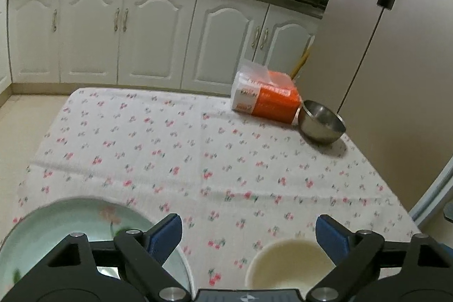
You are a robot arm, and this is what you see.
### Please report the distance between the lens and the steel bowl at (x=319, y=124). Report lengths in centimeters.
I'd estimate 40.4 cm.

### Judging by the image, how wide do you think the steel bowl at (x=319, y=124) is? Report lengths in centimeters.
Approximately 8.2 cm.

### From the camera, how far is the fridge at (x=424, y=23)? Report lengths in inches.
18.2 in.

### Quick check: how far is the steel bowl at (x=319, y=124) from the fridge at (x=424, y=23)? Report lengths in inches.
About 16.4 in, straight-line.

